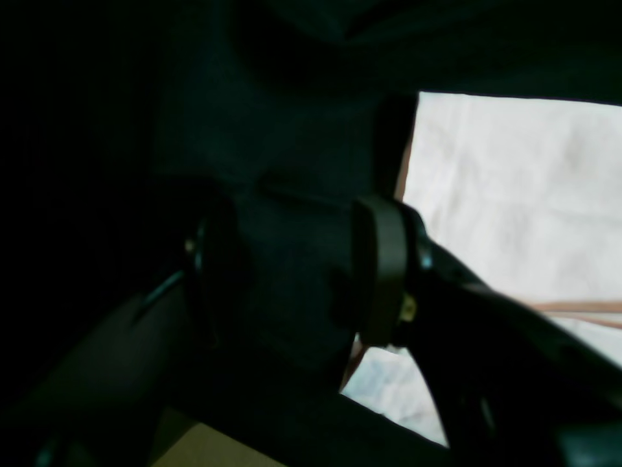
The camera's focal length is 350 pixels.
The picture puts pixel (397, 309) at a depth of 0.088 m.
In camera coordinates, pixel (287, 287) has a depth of 0.240 m.
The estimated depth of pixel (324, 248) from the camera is 0.230 m.
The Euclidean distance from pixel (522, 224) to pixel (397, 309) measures 0.139 m.
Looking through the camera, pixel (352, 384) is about 0.218 m away.
